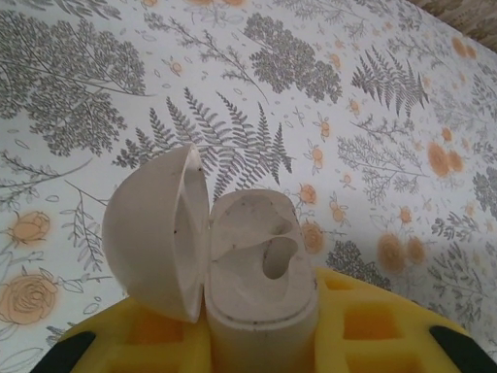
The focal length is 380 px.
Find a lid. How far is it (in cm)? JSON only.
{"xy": [155, 222], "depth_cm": 6.1}
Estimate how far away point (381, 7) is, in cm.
54.2
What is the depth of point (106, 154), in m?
0.261
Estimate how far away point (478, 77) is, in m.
0.648
